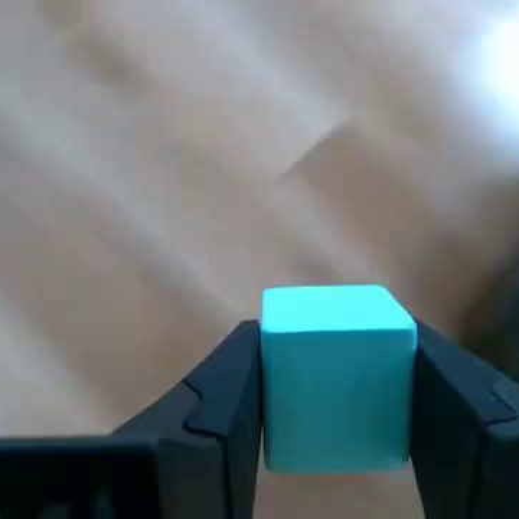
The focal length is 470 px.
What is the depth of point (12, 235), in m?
0.147
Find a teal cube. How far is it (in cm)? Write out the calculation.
Location: (338, 371)
Edge pixels: (264, 379), (413, 379)
Apparent span = 413 - 264 = 149 px
True span ≈ 2.8 cm
Depth = focal length × true span / apparent span = 470 × 2.8 / 149 = 8.8 cm
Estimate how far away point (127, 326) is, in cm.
14.9
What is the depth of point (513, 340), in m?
0.179
